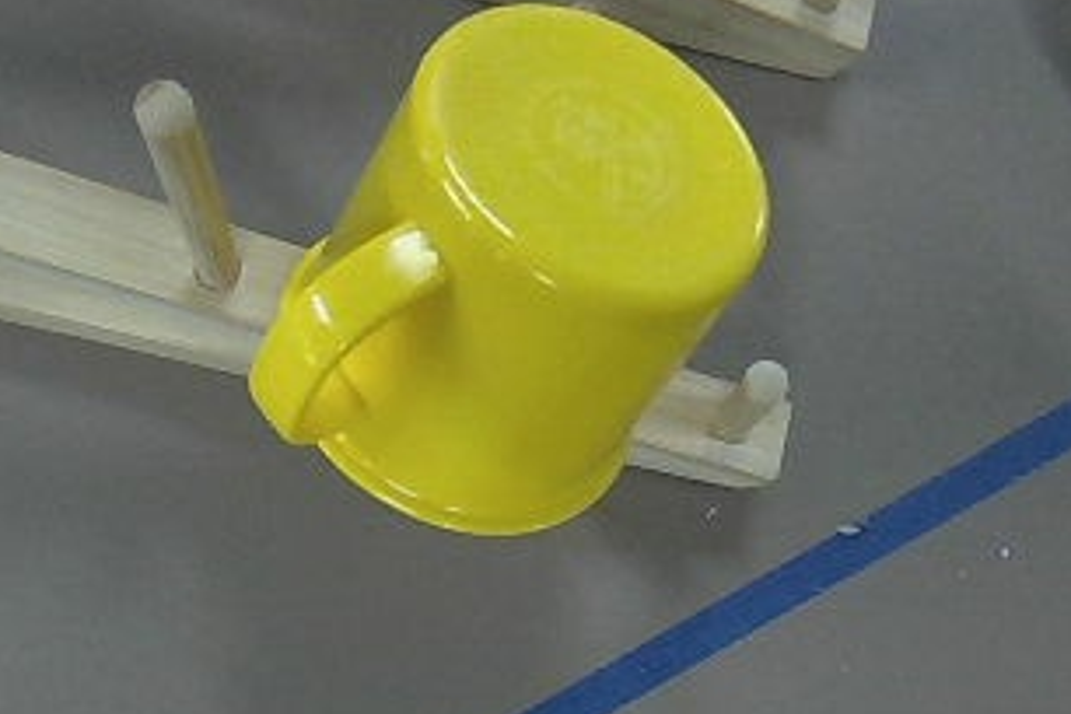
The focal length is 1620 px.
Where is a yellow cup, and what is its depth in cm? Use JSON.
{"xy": [551, 222], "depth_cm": 26.1}
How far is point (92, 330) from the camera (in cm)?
36.3
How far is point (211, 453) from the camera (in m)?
0.37
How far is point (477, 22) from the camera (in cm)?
27.5
